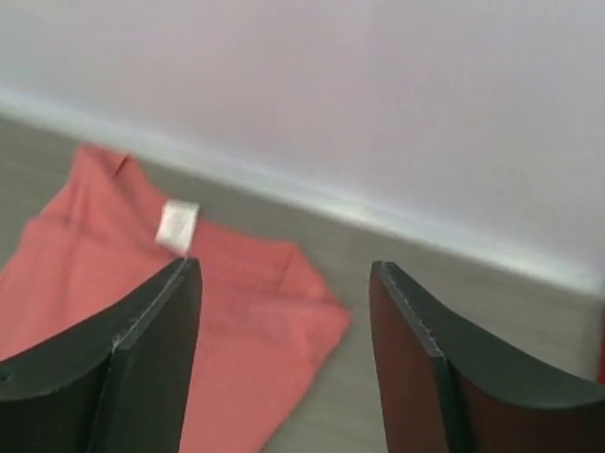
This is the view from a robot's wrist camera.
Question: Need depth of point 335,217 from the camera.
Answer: 461 millimetres

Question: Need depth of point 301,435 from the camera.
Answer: 395 millimetres

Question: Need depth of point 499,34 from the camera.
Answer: 273 millimetres

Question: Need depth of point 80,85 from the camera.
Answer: 436 millimetres

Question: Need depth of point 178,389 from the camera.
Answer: 123 millimetres

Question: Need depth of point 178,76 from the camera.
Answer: 384 millimetres

